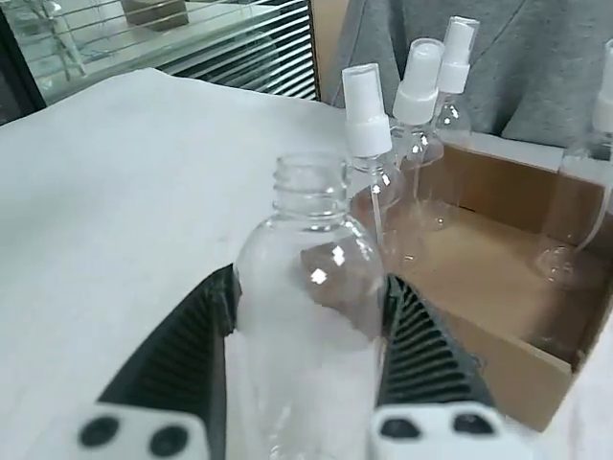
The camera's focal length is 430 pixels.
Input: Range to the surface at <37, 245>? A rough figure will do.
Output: It's about 386 mm away.
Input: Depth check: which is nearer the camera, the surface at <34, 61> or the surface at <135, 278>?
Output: I'd say the surface at <135, 278>.
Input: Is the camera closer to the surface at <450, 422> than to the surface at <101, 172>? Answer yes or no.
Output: Yes
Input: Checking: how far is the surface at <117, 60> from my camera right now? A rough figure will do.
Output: The camera is 728 mm from the surface at <117, 60>.
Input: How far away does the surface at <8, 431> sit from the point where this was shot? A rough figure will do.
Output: It's 240 mm away.
